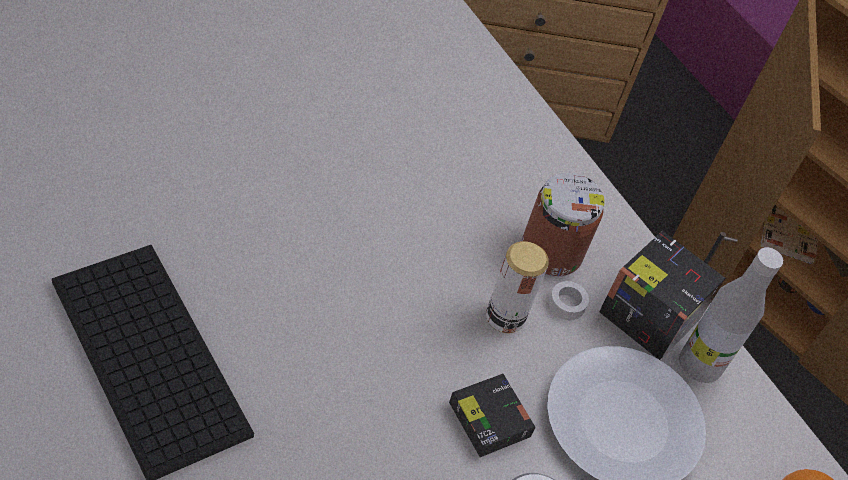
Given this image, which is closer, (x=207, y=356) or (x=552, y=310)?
(x=207, y=356)

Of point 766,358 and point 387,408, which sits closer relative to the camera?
point 387,408

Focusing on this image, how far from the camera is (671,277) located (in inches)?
56.39

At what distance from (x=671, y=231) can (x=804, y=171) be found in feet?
1.257

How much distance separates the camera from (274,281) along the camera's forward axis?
1452mm

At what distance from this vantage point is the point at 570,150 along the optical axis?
168.1 centimetres

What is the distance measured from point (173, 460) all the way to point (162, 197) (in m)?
0.396

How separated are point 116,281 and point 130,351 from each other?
0.102 meters

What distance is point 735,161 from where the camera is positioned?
229.3 cm

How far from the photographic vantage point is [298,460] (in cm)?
130.3

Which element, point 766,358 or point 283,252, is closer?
point 283,252

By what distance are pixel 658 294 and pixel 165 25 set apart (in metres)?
0.845

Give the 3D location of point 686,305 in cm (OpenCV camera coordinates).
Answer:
(32.8, 8.2, 140.8)

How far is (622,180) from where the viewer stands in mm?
2834

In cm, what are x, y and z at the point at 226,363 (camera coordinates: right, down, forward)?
(-24.0, 15.0, 136.7)

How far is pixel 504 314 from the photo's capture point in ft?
4.673

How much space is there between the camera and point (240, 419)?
130.8 centimetres
